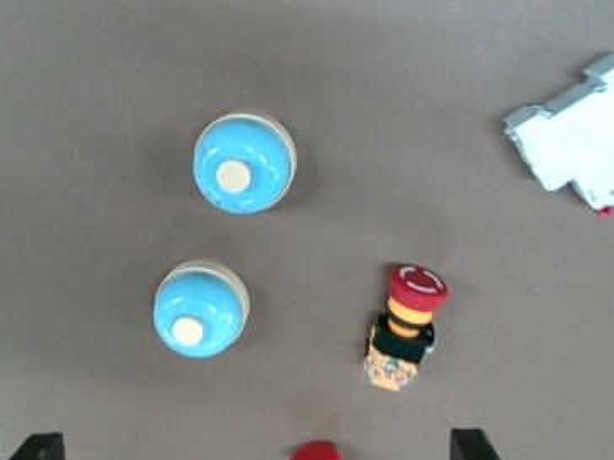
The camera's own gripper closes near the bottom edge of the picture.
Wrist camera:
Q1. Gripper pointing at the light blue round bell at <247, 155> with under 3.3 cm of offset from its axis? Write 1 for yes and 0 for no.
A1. 0

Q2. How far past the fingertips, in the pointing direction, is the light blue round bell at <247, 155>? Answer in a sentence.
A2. Looking down the gripper's axis, the fingertips are behind the light blue round bell at <247, 155> by 22.1 cm.

